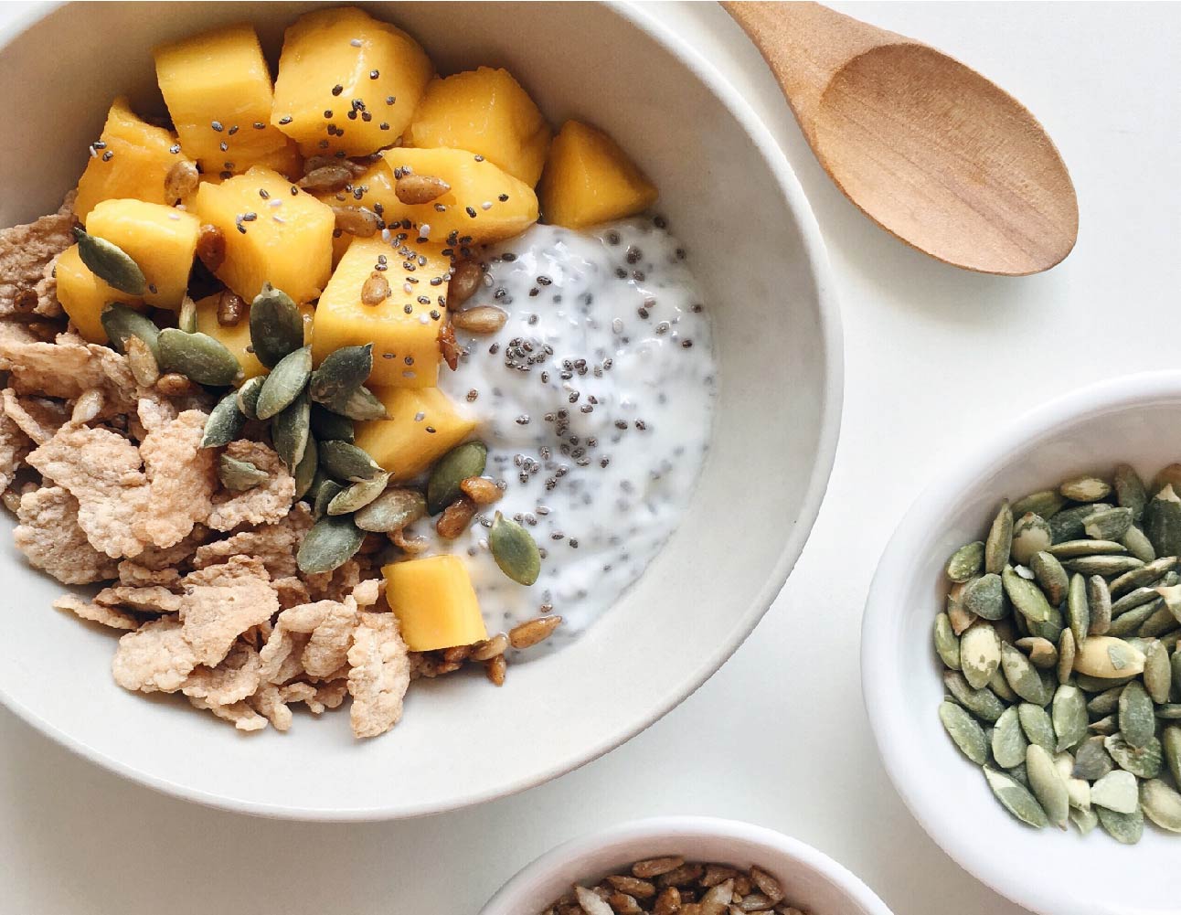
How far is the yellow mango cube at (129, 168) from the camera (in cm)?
31.9
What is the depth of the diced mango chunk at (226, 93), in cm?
31.8
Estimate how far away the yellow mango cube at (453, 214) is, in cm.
32.1
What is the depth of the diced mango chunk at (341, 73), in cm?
31.7
